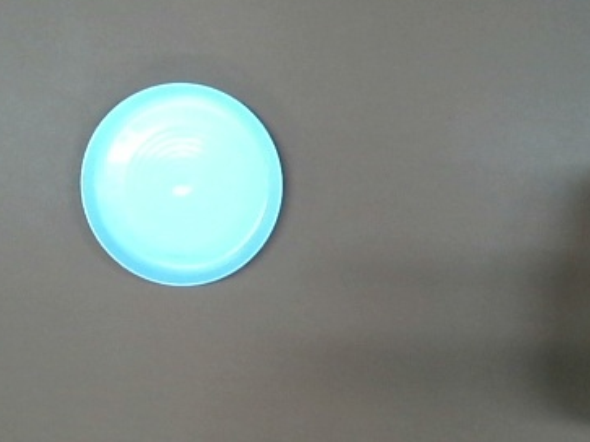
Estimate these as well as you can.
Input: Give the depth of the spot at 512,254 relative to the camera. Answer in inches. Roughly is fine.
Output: 24 inches
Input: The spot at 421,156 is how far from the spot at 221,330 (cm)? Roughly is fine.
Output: 25 centimeters
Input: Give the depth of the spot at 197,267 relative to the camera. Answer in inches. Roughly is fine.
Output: 23 inches
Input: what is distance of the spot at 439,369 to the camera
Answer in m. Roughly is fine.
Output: 0.62 meters
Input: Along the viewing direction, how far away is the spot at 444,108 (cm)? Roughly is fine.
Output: 61 centimeters
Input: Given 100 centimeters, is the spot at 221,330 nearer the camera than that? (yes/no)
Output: yes
